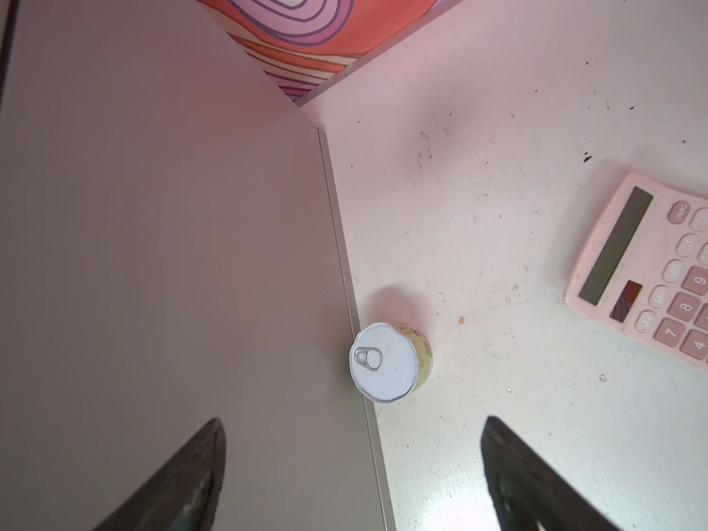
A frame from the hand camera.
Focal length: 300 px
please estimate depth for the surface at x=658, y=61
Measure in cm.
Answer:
29.3 centimeters.
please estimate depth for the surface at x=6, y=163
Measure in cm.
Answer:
12.5 centimeters.
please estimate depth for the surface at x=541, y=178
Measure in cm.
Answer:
32.2 centimeters.
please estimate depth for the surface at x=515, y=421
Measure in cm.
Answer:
29.7 centimeters.
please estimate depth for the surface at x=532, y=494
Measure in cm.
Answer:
7.0 centimeters.
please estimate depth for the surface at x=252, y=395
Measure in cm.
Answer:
20.8 centimeters.
